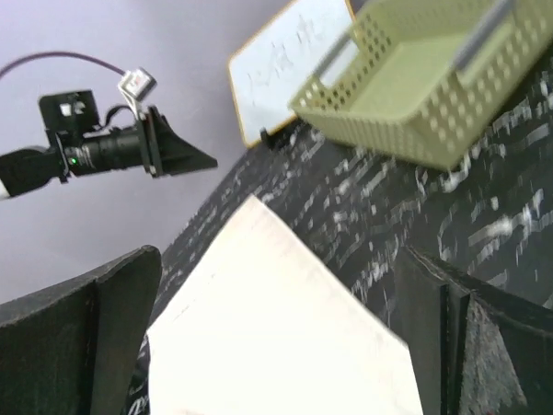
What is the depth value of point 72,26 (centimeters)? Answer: Roughly 75.1 centimeters.
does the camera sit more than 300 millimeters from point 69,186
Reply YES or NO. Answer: YES
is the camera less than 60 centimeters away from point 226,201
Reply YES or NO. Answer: NO
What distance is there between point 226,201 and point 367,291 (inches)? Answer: Around 17.8 inches.
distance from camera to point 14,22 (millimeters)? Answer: 727 millimeters or so.
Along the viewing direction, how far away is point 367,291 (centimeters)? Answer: That's 36.7 centimeters.
